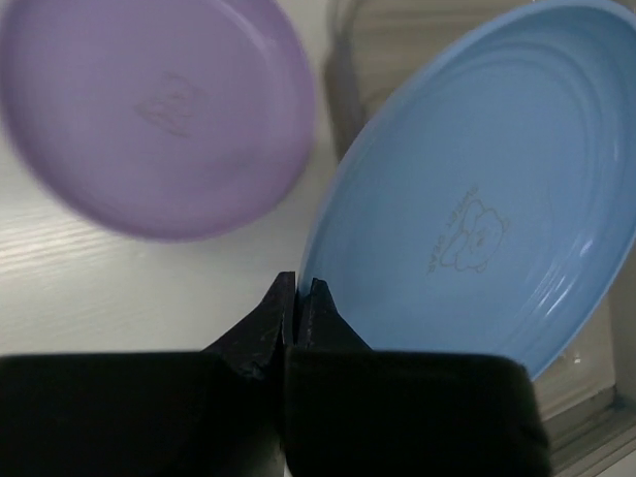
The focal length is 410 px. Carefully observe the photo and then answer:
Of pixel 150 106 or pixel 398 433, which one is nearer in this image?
pixel 398 433

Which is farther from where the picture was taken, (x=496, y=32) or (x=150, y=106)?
(x=150, y=106)

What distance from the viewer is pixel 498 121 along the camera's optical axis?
0.504 feet

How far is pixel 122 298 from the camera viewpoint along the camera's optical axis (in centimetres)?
28.2

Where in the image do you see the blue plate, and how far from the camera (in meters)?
(486, 195), 0.170 meters

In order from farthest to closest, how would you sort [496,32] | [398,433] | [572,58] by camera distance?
[572,58] > [496,32] > [398,433]

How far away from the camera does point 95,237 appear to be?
0.898ft

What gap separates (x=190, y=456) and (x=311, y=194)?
300mm

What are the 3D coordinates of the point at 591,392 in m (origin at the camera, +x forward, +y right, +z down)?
(0.473, 0.324, 0.183)

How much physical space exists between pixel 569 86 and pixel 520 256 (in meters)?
0.08

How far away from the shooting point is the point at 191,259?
0.977 ft

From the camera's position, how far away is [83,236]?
0.888ft

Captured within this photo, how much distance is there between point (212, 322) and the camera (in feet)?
1.00

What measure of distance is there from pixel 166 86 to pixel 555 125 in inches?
9.61

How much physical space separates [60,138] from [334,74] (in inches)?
8.04

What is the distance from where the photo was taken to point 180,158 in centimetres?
29.0

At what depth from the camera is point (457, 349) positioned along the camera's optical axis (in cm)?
20.0

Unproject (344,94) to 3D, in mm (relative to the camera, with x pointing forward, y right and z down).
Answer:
(333, 22, -118)
